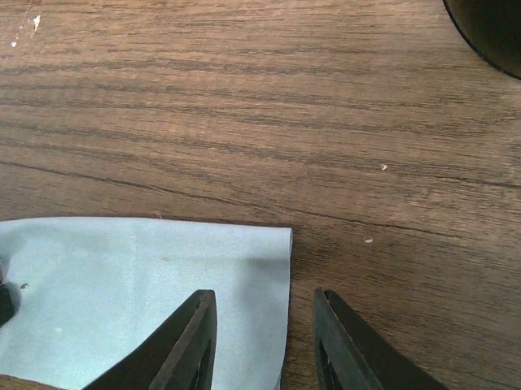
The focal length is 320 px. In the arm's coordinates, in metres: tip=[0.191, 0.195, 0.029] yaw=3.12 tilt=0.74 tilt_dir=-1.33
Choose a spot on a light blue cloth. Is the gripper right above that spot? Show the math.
Light blue cloth: pixel (106, 279)
Spot straight below the gripper: (276, 305)
Error right in the picture ≈ -0.070 m
Error up in the picture ≈ 0.008 m
Picture right, in the arm's axes = (cos(yaw), sin(yaw)) = (cos(3.12), sin(3.12)) = (-1.000, 0.022)
Picture up, in the arm's axes = (-sin(yaw), cos(yaw)) = (-0.022, -1.000)
Move = error right × picture right + error up × picture up = -0.070 × (-1.000, 0.022) + 0.008 × (-0.022, -1.000) = (0.070, -0.010) m
New position = tip + move = (0.191, 0.195) + (0.070, -0.010) = (0.261, 0.185) m
Distance to move = √(0.070² + (-0.010)²) = 0.071 m
Lined up (within 0.02 m)? 0.071 ≥ 0.02, so no
